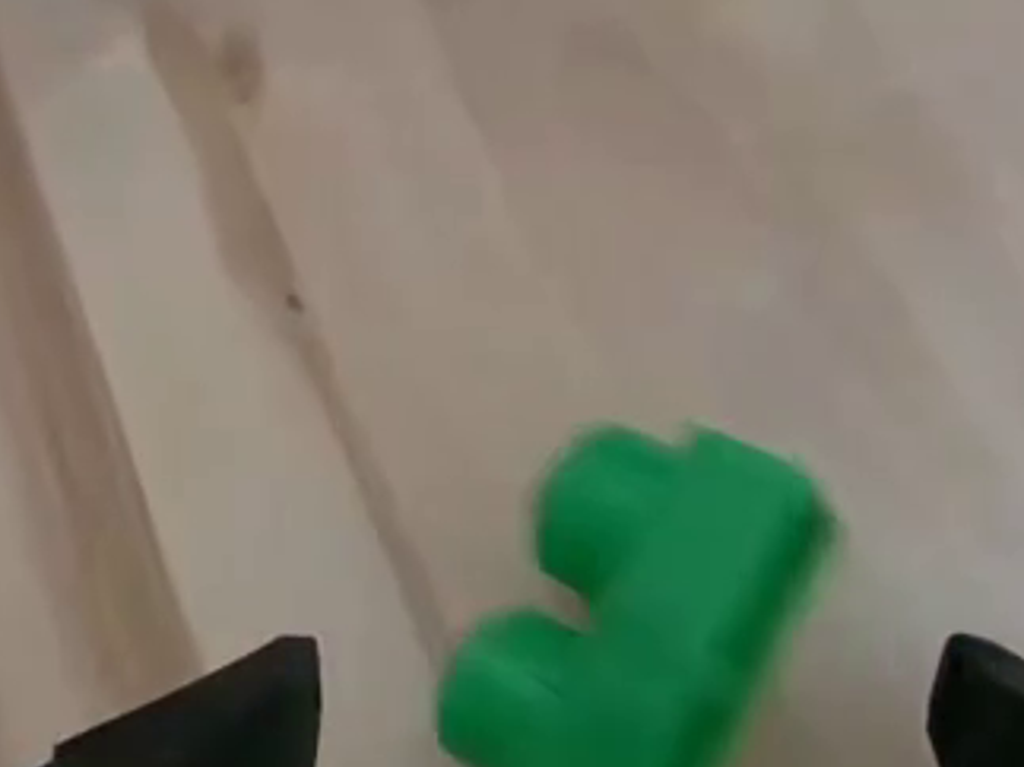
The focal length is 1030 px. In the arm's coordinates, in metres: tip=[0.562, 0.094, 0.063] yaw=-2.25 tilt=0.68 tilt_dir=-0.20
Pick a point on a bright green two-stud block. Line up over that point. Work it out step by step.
Bright green two-stud block: at (641, 651)
Going straight down, the gripper lands at: (685, 680)
Error right in the image: about -0.006 m
Error up in the image: about 0.004 m
Image right, in the arm's axes = (cos(yaw), sin(yaw)) = (cos(-2.25), sin(-2.25)) = (-0.628, -0.778)
Image up, in the arm's axes = (-sin(yaw), cos(yaw)) = (0.778, -0.628)
Move = error right * image right + error up * image up = -0.006 * (-0.628, -0.778) + 0.004 * (0.778, -0.628) = (0.007, 0.002) m
New position = tip + move = (0.562, 0.094) + (0.007, 0.002) = (0.569, 0.096) m
Distance to move = sqrt(0.007^2 + 0.002^2) = 0.007 m
Already lined up (within 0.02 m)? 0.007 < 0.02, so yes
